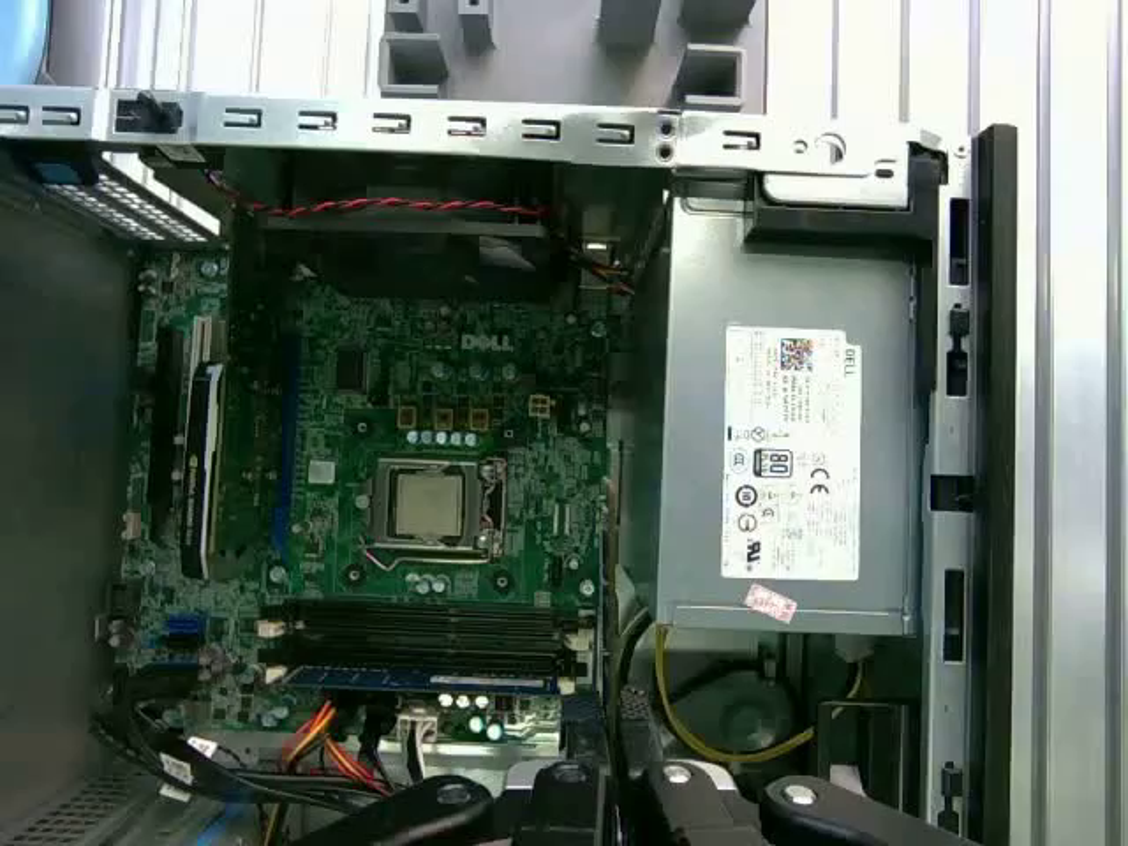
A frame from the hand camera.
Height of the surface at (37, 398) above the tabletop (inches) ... 2.1
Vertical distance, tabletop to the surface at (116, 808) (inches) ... 1.4
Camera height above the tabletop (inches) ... 14.3
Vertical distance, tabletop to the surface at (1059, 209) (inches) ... 0.0
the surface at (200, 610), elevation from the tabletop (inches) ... 0.0
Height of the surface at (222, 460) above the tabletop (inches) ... 2.6
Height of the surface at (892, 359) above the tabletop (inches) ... 6.0
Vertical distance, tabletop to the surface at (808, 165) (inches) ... 6.5
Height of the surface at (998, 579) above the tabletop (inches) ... 6.6
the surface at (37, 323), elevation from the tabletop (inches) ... 2.3
